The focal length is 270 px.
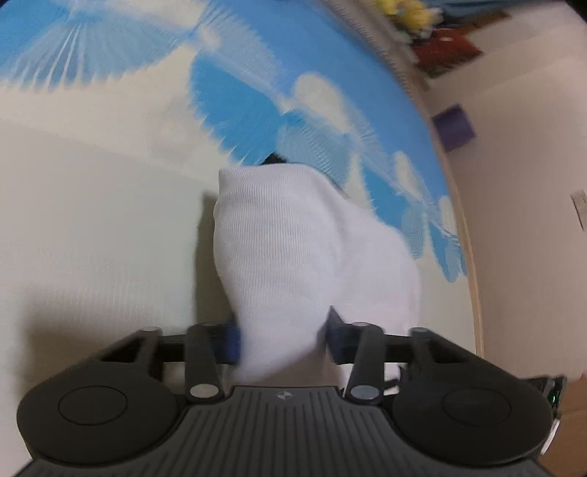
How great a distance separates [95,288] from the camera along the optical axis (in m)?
0.13

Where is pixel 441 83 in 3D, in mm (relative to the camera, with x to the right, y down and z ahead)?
(808, -850, 1149)

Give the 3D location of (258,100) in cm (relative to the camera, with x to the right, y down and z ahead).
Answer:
(-4.2, -16.8, 30.0)

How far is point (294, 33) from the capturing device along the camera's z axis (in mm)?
447

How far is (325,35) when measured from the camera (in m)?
0.57

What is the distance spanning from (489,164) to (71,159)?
154.7 centimetres

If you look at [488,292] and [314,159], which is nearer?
[314,159]

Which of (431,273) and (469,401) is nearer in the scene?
(469,401)

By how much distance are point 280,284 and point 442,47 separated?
1532 millimetres

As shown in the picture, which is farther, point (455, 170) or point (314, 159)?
point (455, 170)

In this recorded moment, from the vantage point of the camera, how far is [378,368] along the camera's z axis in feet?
0.23

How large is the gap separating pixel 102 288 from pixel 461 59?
1591mm

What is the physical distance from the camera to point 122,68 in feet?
0.58

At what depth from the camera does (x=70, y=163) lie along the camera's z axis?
0.13 metres

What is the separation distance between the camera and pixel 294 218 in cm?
15.3

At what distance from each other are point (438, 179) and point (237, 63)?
0.81 m

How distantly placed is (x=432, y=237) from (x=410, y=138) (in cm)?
33.3

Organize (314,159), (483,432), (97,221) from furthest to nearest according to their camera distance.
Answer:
(314,159), (97,221), (483,432)

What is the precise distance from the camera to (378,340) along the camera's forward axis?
0.09 meters

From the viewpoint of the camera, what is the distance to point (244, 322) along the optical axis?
0.12 m

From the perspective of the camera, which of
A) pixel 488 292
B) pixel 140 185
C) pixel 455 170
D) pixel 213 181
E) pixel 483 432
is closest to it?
pixel 483 432

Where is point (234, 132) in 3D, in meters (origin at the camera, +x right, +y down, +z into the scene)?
(-0.060, -0.108, 0.258)

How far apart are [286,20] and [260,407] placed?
2.111 ft
